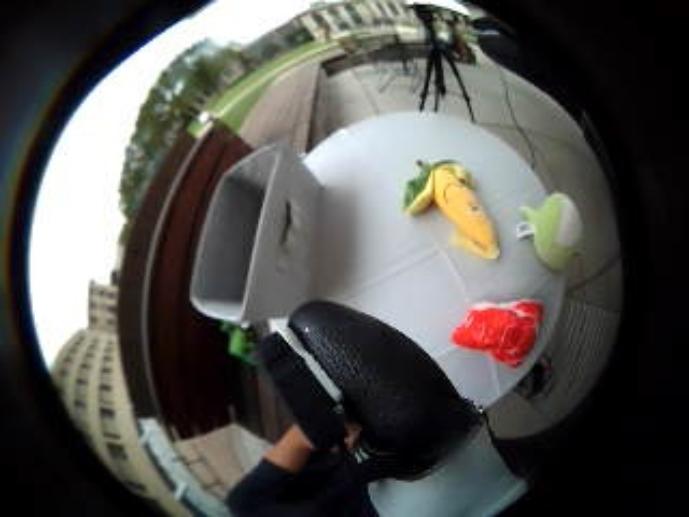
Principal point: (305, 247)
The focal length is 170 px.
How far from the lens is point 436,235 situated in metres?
0.24

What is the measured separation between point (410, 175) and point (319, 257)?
10.21 inches

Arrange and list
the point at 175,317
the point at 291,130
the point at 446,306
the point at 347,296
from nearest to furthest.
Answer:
the point at 446,306
the point at 347,296
the point at 175,317
the point at 291,130

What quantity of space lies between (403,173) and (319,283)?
29.2 cm

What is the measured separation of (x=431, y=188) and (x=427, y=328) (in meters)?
0.22

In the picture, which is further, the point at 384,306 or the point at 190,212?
the point at 190,212

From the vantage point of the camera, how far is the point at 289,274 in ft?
0.94

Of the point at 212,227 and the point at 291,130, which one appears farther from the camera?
the point at 291,130

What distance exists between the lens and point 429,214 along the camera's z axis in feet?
0.84

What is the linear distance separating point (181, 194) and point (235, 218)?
850 millimetres

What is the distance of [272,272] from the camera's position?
25.6cm

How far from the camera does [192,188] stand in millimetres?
990

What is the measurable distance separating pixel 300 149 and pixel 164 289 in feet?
4.20

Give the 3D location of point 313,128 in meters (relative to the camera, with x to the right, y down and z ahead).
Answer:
(0.061, -1.007, 1.215)

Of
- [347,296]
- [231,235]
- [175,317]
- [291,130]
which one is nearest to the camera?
[347,296]

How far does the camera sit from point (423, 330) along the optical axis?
0.694 ft

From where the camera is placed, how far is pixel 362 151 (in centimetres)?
37.4

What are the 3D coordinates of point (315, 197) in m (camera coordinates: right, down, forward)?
(0.022, -0.117, 0.376)

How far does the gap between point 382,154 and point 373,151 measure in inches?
0.96

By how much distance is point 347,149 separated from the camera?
1.316 ft

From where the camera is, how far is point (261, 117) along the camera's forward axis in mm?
1854

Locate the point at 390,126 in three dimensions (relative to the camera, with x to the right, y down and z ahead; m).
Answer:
(0.230, -0.331, 0.357)

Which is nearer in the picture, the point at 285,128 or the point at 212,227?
the point at 212,227
